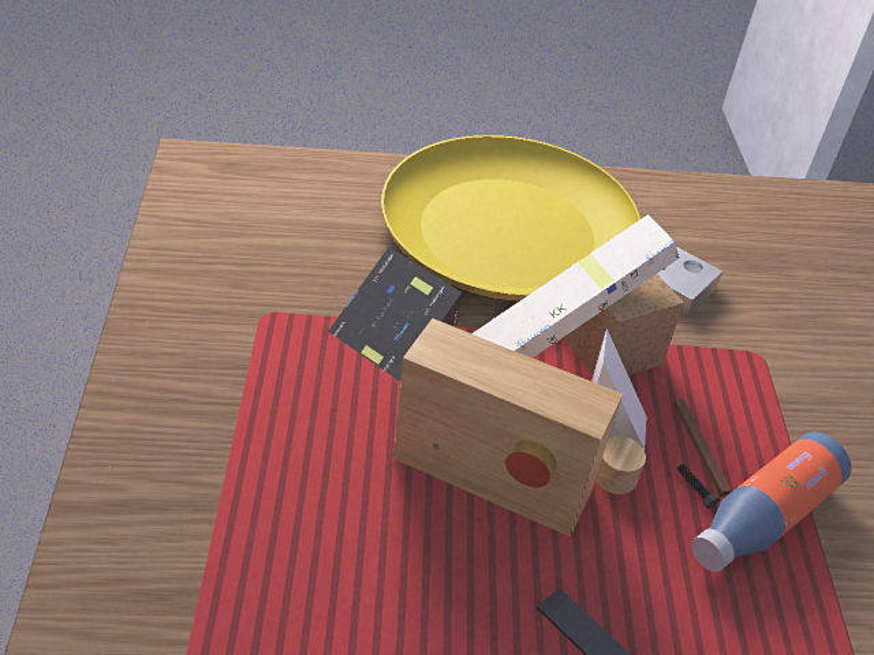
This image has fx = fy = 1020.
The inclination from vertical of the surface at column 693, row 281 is 90 degrees.
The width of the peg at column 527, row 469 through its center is 0.036m.
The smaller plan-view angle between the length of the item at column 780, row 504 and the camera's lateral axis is 41 degrees.
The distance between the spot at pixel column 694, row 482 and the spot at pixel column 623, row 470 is 0.070m.
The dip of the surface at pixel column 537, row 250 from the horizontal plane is 0 degrees.
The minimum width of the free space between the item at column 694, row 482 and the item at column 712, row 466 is 0.007m.
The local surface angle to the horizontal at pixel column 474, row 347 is 0 degrees.
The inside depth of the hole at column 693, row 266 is 0.005m.
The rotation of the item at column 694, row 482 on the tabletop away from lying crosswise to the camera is 60 degrees.
